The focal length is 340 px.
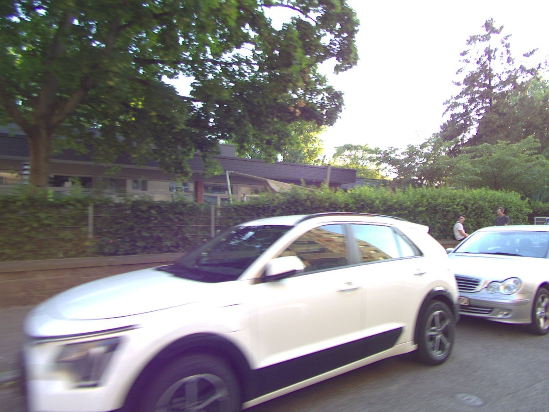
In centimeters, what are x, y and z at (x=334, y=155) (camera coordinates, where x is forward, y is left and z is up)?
(5678, -1005, 807)

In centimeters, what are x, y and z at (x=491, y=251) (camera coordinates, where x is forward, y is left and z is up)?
(552, -348, -71)

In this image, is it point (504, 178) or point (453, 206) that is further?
point (504, 178)

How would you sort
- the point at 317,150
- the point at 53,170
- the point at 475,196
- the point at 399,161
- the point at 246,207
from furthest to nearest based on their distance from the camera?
the point at 317,150 → the point at 399,161 → the point at 475,196 → the point at 53,170 → the point at 246,207

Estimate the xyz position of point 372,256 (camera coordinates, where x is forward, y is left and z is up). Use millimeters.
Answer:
(3232, -926, -467)

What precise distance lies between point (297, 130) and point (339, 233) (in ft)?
25.4

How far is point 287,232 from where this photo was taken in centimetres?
281

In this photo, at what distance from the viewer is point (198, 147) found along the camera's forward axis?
10186mm

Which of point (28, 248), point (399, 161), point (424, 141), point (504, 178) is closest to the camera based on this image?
point (28, 248)

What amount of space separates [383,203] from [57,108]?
907 centimetres

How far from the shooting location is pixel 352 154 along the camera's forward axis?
53.7 metres

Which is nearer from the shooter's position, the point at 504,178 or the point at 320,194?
the point at 320,194

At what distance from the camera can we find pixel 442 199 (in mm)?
12454

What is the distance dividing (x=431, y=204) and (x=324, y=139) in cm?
4782

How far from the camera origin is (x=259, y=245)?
105 inches

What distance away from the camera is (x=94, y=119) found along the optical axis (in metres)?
8.06

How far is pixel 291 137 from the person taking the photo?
10520mm

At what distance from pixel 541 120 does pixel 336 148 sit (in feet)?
90.8

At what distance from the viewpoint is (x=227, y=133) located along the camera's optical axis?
401 inches

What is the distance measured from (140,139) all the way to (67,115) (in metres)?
1.88

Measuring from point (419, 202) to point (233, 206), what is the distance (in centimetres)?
683

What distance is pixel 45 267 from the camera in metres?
5.52

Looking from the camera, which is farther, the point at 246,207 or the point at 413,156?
the point at 413,156
